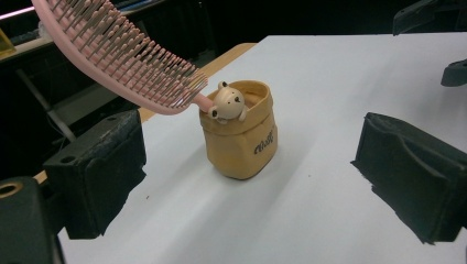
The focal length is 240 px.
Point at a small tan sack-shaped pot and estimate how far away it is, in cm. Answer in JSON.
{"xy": [240, 140], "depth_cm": 22.5}
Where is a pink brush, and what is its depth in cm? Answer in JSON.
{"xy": [133, 67], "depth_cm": 15.5}
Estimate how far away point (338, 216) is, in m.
0.202
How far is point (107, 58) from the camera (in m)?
0.145
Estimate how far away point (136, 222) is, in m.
0.242
